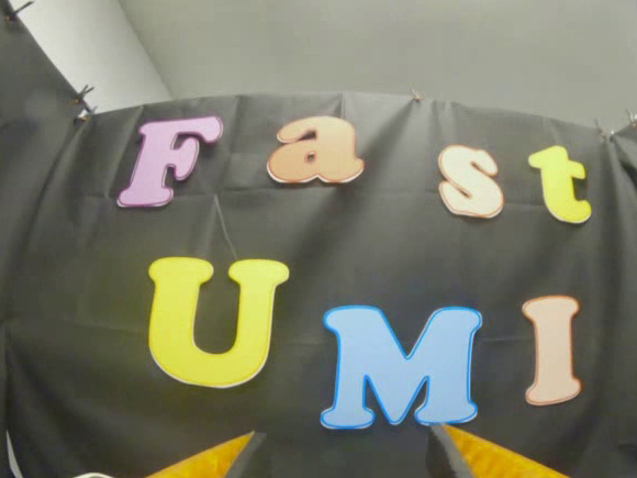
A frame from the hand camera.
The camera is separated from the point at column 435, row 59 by 205.7 cm.
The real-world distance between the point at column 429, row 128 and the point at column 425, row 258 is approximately 46.6 cm.
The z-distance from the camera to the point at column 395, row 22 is 189.0 cm.
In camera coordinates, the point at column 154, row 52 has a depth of 233.4 cm.
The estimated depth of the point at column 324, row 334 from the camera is 74.3 cm.
